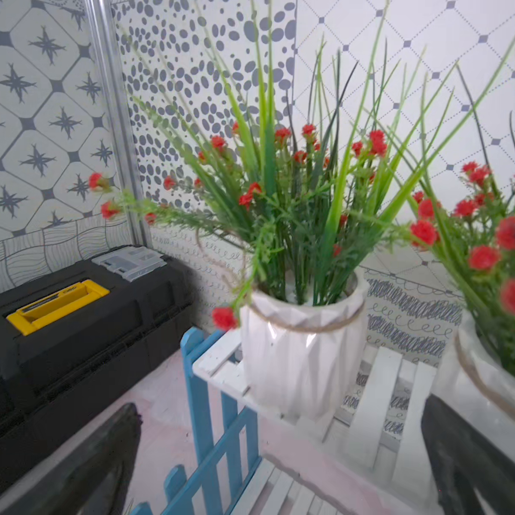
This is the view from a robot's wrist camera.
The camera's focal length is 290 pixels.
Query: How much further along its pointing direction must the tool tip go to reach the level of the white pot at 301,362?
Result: 72 mm in the pointing direction.
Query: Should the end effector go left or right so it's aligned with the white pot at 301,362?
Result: Right.
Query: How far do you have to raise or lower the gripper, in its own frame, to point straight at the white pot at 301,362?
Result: Shift 51 mm down.
